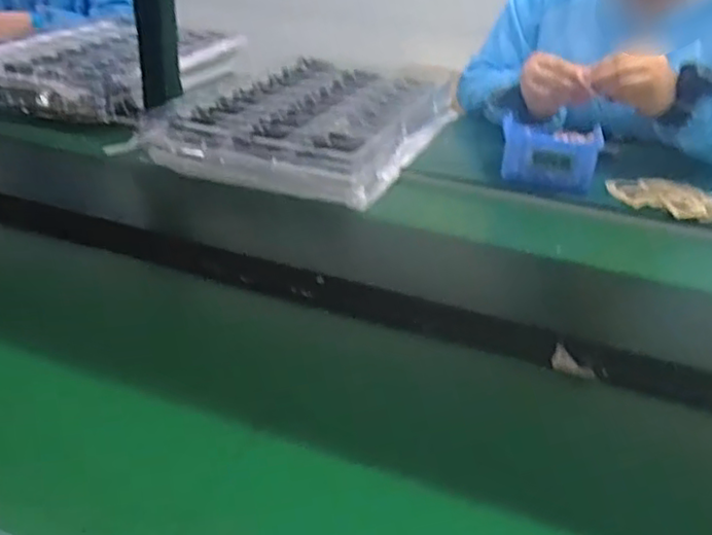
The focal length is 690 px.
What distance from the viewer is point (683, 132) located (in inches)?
36.35

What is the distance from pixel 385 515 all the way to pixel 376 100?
756mm

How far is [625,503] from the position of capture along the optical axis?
1.737ft

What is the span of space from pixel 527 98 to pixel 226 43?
1.934ft

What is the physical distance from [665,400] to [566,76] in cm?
52.7

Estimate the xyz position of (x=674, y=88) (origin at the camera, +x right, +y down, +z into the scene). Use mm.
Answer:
(411, -230, 886)

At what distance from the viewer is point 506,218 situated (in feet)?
2.657

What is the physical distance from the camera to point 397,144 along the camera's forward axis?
911mm

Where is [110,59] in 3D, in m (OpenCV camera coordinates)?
(-0.385, -0.327, 1.076)

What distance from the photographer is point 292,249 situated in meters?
0.844

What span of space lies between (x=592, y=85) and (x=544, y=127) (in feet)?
0.591

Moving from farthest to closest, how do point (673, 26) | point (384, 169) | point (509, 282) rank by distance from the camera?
point (673, 26)
point (384, 169)
point (509, 282)

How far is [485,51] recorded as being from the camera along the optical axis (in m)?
1.194

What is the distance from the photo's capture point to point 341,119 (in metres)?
0.955

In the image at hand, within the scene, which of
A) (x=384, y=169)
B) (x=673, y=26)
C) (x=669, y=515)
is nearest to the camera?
(x=669, y=515)

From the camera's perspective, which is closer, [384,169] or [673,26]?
[384,169]

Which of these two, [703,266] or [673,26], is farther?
[673,26]

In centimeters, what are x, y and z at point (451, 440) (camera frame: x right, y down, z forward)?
(7.8, 14.1, 56.0)

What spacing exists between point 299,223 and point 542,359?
1.294 ft

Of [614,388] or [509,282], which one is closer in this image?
[614,388]

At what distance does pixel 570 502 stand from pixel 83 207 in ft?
2.637

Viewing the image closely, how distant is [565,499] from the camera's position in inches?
21.33

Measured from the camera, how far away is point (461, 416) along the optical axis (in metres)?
0.565
